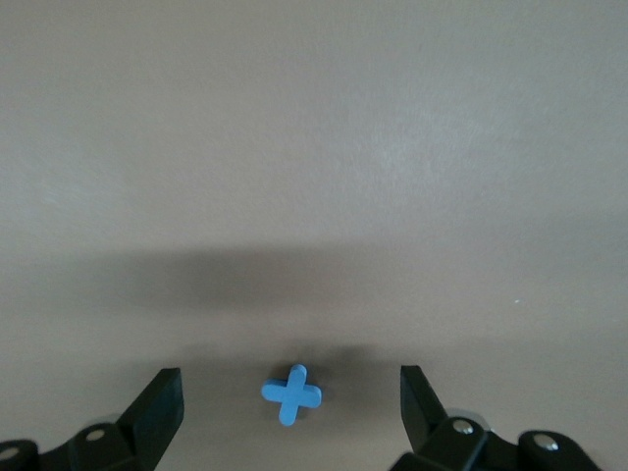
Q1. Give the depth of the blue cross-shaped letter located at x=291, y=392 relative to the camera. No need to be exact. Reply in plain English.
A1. The blue cross-shaped letter located at x=291, y=392 sits 19 centimetres from the camera.

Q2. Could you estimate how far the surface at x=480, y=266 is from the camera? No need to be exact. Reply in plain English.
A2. Along the camera's viewing axis, the surface at x=480, y=266 is 19 centimetres out.

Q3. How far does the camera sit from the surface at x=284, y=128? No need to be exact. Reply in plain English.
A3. From the viewpoint of this photo, the surface at x=284, y=128 is 19 centimetres away.

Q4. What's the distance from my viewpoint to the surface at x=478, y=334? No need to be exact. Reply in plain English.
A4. The picture puts the surface at x=478, y=334 at a depth of 19 centimetres.

